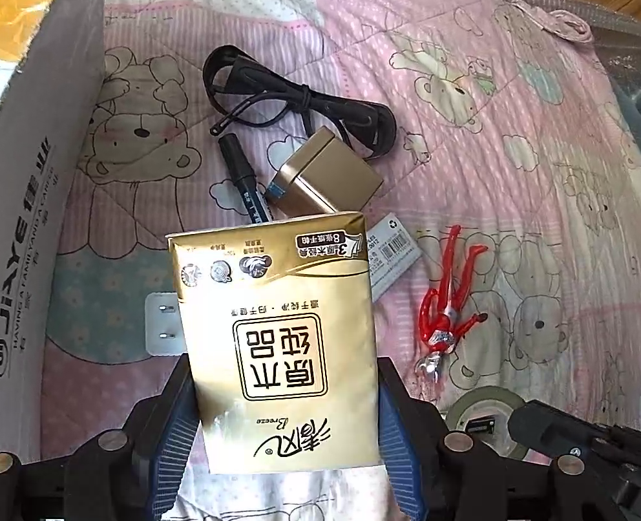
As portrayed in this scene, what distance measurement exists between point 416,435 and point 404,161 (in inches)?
10.33

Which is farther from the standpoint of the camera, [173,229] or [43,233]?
[173,229]

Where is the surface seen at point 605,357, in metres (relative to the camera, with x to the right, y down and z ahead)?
(0.346, 0.114, 0.378)

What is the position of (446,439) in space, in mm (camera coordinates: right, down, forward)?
(29, 39, 79)

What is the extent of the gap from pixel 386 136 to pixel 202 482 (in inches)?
10.54

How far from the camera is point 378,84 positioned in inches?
12.59

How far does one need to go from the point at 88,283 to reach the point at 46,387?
0.067 meters

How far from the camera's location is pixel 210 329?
0.100 m

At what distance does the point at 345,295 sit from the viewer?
0.326 ft

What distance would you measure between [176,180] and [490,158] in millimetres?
293

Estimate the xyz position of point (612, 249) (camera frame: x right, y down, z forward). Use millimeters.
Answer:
(404, -15, 437)

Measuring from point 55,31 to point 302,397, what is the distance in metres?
0.163

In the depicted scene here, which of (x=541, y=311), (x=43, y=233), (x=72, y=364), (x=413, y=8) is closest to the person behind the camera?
(x=43, y=233)

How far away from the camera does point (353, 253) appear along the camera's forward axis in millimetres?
100

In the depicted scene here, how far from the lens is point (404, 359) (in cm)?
26.8

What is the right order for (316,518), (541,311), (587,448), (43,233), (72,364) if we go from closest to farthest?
1. (587,448)
2. (43,233)
3. (72,364)
4. (316,518)
5. (541,311)

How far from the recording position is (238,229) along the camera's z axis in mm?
99

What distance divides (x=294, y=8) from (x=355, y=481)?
0.383m

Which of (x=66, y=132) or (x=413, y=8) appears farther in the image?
(x=413, y=8)

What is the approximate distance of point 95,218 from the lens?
0.211 m

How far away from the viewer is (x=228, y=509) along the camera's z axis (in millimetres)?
201

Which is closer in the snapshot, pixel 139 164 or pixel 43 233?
pixel 43 233

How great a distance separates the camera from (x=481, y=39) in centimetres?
42.6
